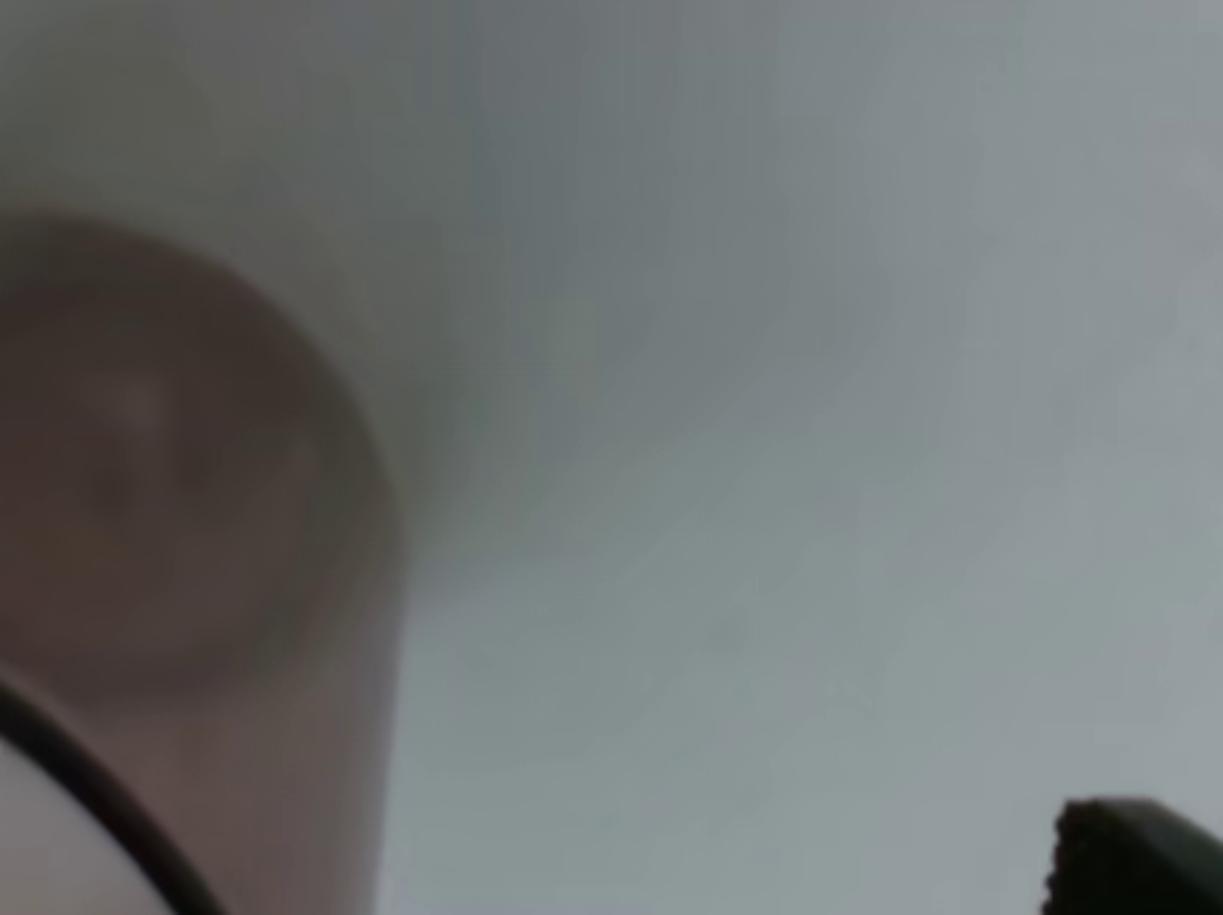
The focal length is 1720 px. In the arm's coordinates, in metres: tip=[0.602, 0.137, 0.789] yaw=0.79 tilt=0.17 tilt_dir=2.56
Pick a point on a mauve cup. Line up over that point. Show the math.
Mauve cup: pixel (24, 463)
Spot straight below the gripper: (477, 677)
Error right in the image: about -0.040 m
Error up in the image: about 0.021 m
Image right, in the arm's axes = (cos(yaw), sin(yaw)) = (cos(0.79), sin(0.79)) = (0.704, 0.710)
Image up, in the arm's axes = (-sin(yaw), cos(yaw)) = (-0.710, 0.704)
Move = error right * image right + error up * image up = -0.040 * (0.704, 0.710) + 0.021 * (-0.710, 0.704) = (-0.043, -0.014) m
Target = tip + move = (0.602, 0.137) + (-0.043, -0.014) = (0.559, 0.123) m
Length of the move = sqrt((-0.043)^2 + (-0.014)^2) = 0.045 m
Already lined up (within 0.02 m)? 0.045 >= 0.02, so no
